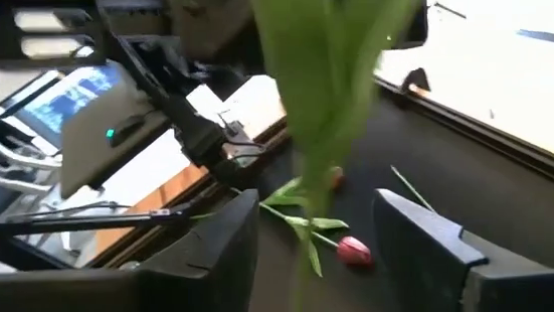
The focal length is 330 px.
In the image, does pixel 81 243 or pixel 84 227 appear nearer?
pixel 84 227

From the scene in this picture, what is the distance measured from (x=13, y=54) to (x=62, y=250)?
26.74 inches

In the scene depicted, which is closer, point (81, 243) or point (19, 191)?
point (81, 243)

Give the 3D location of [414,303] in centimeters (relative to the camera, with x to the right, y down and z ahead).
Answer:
(3.4, 3.6, 7.9)

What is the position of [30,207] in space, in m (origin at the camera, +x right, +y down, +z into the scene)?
(-1.617, 0.339, 2.222)

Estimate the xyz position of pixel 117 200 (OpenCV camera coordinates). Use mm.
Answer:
(-424, 119, 891)

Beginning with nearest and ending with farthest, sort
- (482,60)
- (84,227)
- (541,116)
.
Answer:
1. (84,227)
2. (541,116)
3. (482,60)

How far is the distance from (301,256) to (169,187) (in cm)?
42.3

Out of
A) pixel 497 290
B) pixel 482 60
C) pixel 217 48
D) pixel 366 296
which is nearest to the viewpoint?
pixel 497 290

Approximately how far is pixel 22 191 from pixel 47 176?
18.4cm

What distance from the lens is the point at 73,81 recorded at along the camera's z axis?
2.91 m

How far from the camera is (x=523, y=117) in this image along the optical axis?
1.44 m

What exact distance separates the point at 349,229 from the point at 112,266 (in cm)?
50.8

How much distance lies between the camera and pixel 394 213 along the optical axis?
0.09 metres

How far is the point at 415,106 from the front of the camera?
599mm

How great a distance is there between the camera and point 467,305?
0.197 feet

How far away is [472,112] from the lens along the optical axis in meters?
0.52

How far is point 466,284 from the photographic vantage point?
2.36 inches

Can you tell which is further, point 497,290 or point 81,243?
point 81,243

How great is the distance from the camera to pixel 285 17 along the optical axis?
0.09 metres

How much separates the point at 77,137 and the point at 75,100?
2.17 meters

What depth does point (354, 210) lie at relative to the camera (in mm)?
519

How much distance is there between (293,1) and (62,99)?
3.44 meters
